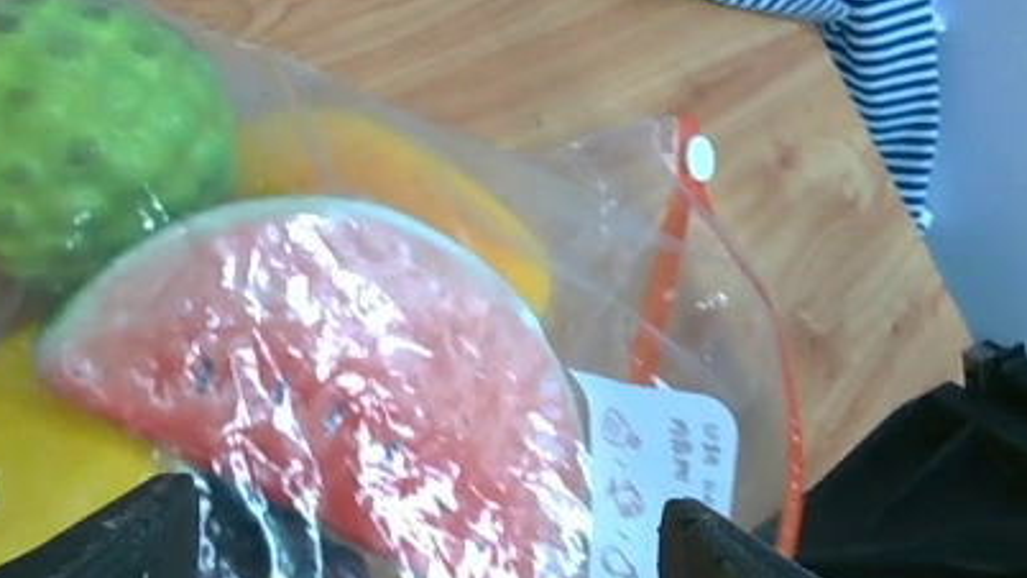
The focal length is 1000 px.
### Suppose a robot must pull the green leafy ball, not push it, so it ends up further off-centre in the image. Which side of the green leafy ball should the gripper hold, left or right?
left

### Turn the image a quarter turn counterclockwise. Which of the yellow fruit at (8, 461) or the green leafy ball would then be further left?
the green leafy ball

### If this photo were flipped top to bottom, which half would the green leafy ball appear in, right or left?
left

